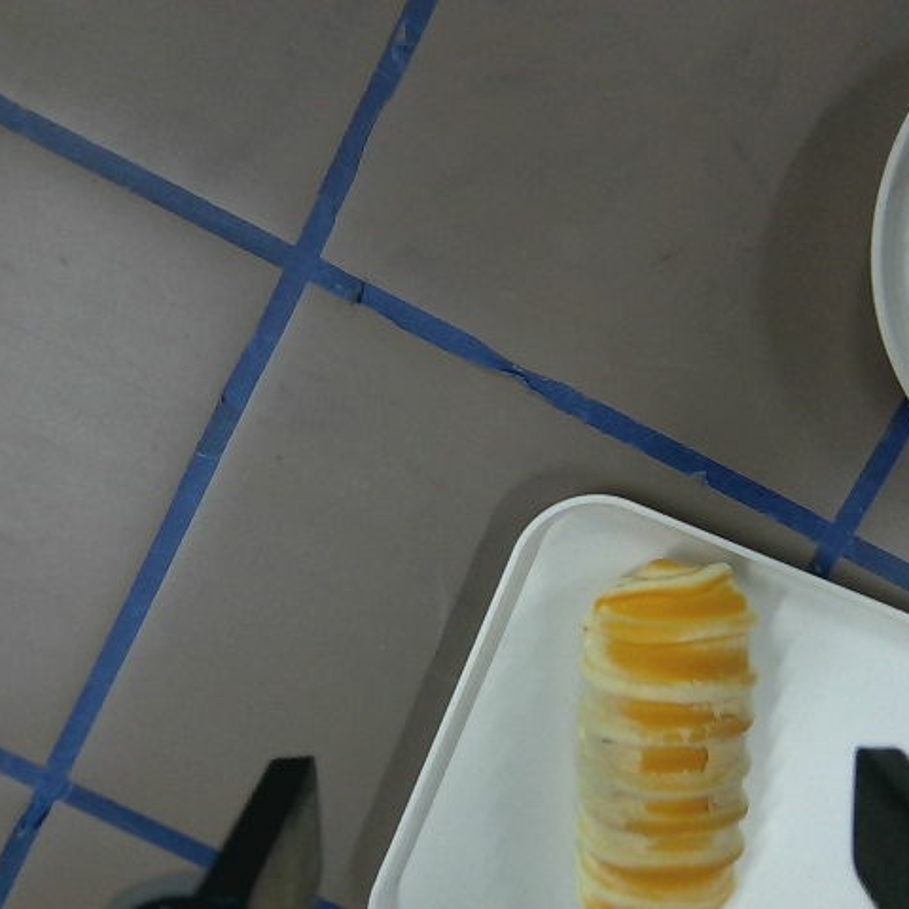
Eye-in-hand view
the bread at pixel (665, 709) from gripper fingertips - 16 centimeters
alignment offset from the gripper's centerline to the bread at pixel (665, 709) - 4 centimeters to the right and 5 centimeters down
